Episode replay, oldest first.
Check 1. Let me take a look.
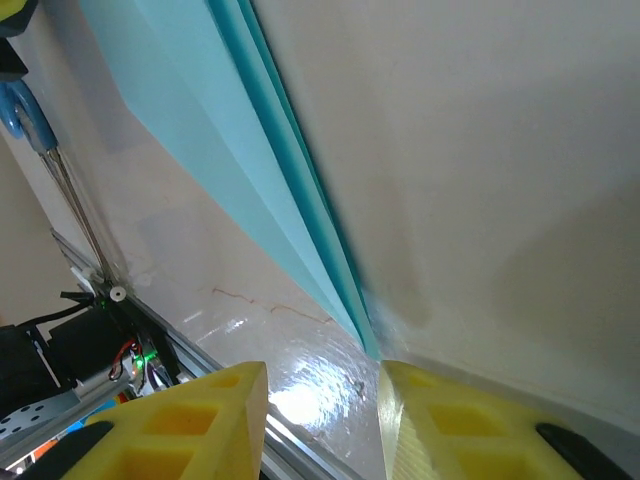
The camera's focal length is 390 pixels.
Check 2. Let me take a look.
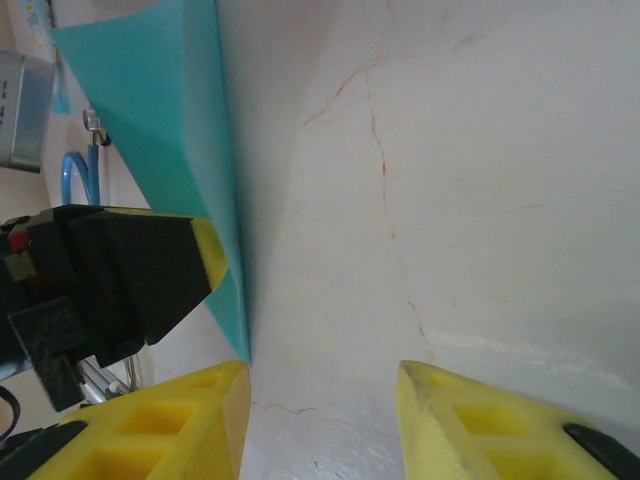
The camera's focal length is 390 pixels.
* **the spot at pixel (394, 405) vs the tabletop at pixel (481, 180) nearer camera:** the tabletop at pixel (481, 180)
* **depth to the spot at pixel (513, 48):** 9.9 centimeters
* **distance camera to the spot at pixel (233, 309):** 21.9 centimeters
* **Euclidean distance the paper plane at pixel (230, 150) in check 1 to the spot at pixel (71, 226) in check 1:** 39.5 centimeters
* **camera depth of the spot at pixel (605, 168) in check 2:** 8.9 centimeters
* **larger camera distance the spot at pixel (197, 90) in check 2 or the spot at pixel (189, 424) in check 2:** the spot at pixel (197, 90) in check 2
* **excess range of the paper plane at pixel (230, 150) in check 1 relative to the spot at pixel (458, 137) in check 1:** 4.8 centimeters
